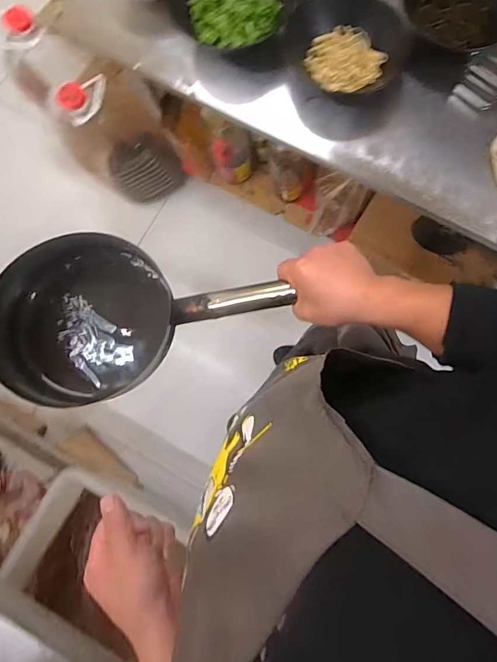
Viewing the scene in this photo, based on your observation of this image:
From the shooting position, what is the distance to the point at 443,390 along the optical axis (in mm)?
365

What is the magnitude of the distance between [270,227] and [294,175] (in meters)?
0.308

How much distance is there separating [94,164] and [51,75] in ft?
1.004

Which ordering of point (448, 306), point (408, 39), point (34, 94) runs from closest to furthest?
point (448, 306) < point (408, 39) < point (34, 94)

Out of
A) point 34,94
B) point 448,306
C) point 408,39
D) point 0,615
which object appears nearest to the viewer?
point 448,306

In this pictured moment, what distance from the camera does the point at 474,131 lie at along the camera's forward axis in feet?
1.953

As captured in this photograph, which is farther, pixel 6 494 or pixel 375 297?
pixel 6 494

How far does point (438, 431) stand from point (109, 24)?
2.700 feet

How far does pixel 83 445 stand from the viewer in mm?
1348

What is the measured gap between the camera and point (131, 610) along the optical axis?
17.88 inches

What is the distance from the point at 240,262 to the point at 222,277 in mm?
80

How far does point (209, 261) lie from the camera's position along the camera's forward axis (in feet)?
4.730

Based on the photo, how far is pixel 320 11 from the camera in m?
0.546

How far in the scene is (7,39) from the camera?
1.025 meters

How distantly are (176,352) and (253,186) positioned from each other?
749 mm

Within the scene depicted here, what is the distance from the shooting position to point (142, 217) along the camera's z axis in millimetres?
1430

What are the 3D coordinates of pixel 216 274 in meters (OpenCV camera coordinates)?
(-0.101, -0.215, 1.446)

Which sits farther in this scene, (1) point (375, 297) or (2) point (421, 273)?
(2) point (421, 273)

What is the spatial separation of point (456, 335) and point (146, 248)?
4.034 feet

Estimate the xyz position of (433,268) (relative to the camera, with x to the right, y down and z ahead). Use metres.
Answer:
(0.477, -0.165, 1.000)

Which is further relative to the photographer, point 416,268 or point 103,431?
point 103,431

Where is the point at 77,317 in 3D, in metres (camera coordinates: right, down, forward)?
(-0.206, -0.027, 0.550)

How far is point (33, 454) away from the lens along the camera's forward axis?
1296 mm
